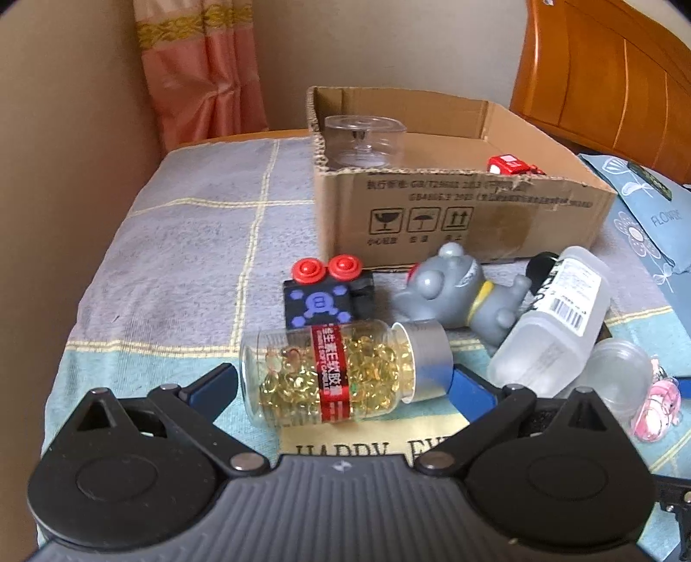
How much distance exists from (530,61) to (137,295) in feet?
3.06

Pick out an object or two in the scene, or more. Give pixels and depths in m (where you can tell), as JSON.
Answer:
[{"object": "red toy", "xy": [510, 164], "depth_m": 0.261}, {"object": "clear cup", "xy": [365, 138]}, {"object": "cardboard box", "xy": [475, 216], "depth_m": 0.196}]

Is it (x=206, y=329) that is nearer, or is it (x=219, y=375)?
(x=219, y=375)

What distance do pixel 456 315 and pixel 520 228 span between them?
96 mm

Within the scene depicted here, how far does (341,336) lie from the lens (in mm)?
128

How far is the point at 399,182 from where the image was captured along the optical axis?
170 millimetres

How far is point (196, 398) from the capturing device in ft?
0.32

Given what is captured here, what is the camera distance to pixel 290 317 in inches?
6.45

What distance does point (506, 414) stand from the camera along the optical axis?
76mm

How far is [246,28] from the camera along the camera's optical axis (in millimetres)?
503

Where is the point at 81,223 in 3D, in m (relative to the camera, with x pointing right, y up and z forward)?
(-0.426, 0.109, 0.391)

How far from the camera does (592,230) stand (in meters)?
0.22

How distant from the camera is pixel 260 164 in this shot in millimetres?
322

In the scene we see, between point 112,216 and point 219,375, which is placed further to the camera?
point 112,216

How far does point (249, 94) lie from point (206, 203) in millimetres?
511

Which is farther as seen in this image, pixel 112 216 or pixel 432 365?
pixel 112 216

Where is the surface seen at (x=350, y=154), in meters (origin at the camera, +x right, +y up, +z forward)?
(0.009, 0.127, 0.285)

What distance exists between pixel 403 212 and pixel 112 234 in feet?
1.82
